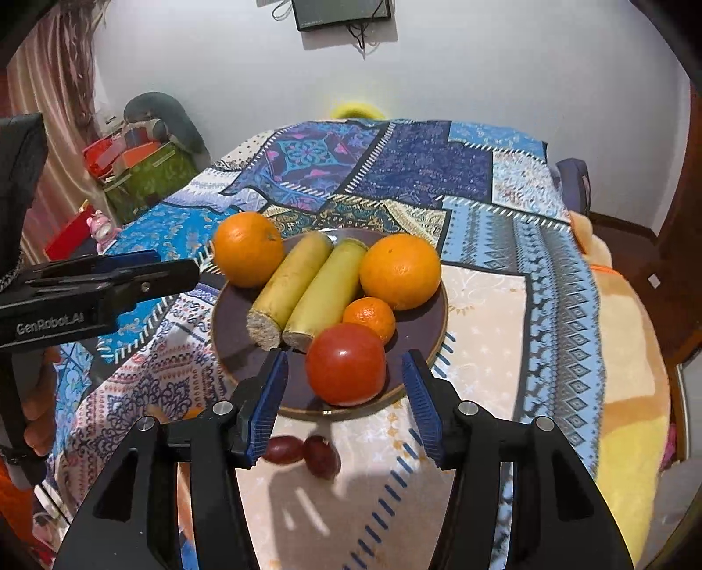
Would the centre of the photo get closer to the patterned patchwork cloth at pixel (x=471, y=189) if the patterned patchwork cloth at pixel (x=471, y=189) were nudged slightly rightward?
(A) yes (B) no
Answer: B
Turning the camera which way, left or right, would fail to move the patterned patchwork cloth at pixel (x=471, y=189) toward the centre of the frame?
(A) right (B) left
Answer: B
